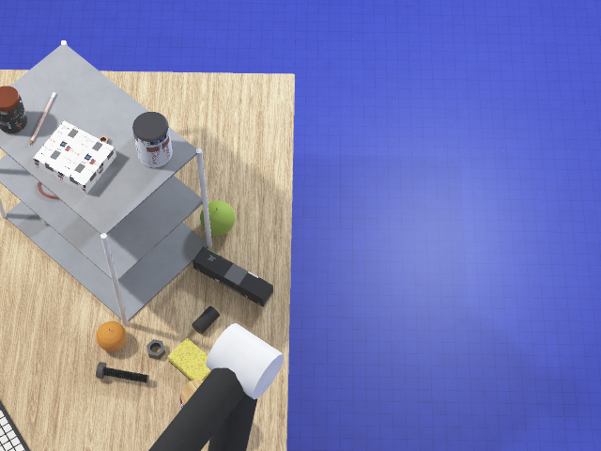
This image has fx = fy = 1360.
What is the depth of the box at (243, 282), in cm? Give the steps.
Actual size ≈ 20.3 cm
Opposite edges: (196, 256), (270, 297)
Apparent size = √((270 - 196)² + (297 - 256)²) = 85 px
Depth = focal length · actual size / apparent size = 1360 · 20.3 / 85 = 324.8 cm
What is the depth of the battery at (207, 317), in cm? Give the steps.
Actual size ≈ 6.6 cm
Opposite edges: (195, 330), (215, 310)
Apparent size = √((215 - 195)² + (330 - 310)²) = 28 px
Depth = focal length · actual size / apparent size = 1360 · 6.6 / 28 = 320.6 cm
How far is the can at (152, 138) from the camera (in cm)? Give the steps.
Actual size ≈ 12.1 cm
Opposite edges: (148, 111), (157, 166)
Apparent size = √((157 - 148)² + (166 - 111)²) = 56 px
Depth = focal length · actual size / apparent size = 1360 · 12.1 / 56 = 293.9 cm
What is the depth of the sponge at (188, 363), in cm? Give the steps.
Actual size ≈ 6.9 cm
Opposite edges: (181, 372), (201, 350)
Apparent size = √((201 - 181)² + (372 - 350)²) = 30 px
Depth = focal length · actual size / apparent size = 1360 · 6.9 / 30 = 312.8 cm
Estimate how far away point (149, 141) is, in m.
2.783
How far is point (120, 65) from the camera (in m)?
4.280
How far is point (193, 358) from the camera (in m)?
3.095
